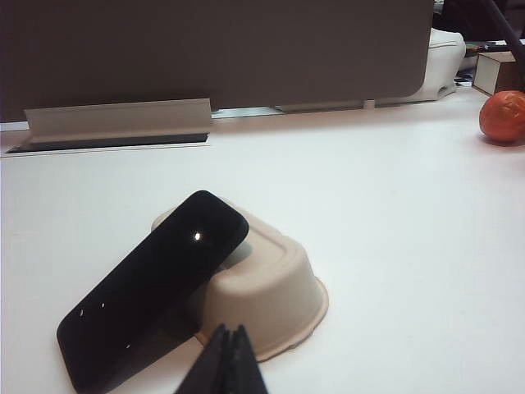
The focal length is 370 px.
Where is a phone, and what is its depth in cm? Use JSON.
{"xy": [102, 336], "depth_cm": 26.5}
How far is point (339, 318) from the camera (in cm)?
29.7
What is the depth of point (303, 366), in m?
0.262
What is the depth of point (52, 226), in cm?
44.9
